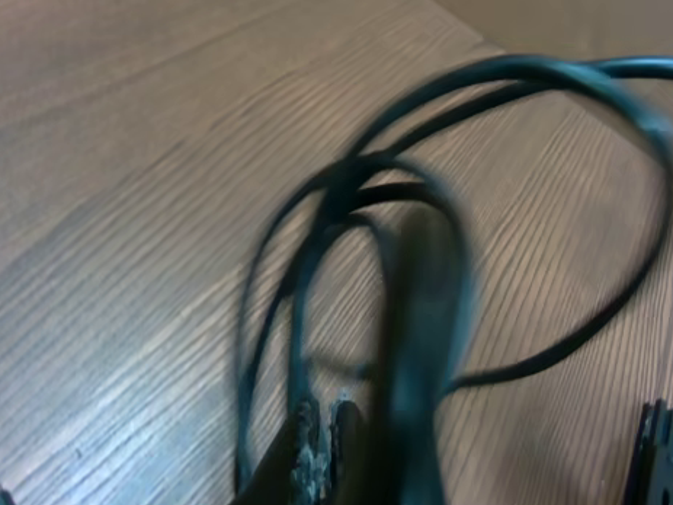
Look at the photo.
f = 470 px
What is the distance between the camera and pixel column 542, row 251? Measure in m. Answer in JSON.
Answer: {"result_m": 0.506}
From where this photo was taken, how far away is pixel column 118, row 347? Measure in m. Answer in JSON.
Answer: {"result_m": 0.321}
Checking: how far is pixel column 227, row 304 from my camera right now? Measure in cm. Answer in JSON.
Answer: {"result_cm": 36.2}
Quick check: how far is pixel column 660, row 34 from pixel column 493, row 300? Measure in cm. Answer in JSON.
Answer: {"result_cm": 42.9}
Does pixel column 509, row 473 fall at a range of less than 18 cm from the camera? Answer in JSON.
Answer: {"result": false}
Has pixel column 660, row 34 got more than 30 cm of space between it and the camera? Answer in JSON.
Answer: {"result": true}
